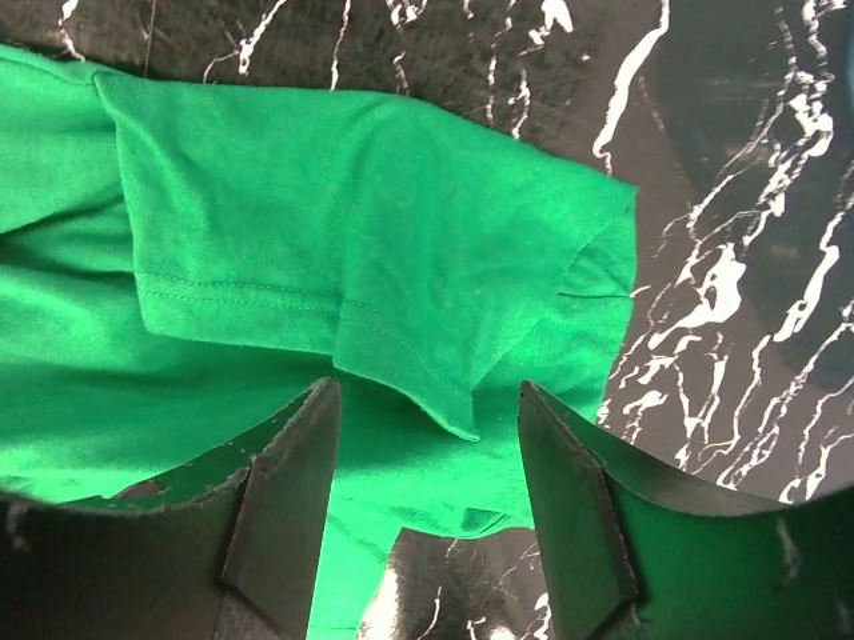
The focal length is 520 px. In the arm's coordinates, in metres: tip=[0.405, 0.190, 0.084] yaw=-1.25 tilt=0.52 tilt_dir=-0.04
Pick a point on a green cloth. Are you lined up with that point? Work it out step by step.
Green cloth: pixel (218, 247)
Going straight down, the gripper lands at: (406, 344)
Gap right in the picture ~ -0.059 m
Gap up in the picture ~ 0.035 m
Picture right, in the arm's axes = (cos(yaw), sin(yaw)) = (cos(-1.25), sin(-1.25)) = (0.315, -0.949)
Picture up, in the arm's axes = (-sin(yaw), cos(yaw)) = (0.949, 0.315)
Move = gap right * picture right + gap up * picture up = -0.059 * (0.315, -0.949) + 0.035 * (0.949, 0.315) = (0.015, 0.067) m
New position = tip + move = (0.405, 0.190) + (0.015, 0.067) = (0.420, 0.257) m
Length of the move = sqrt(0.015**2 + 0.067**2) = 0.069 m
Lined up (within 0.02 m)? 0.069 >= 0.02, so no
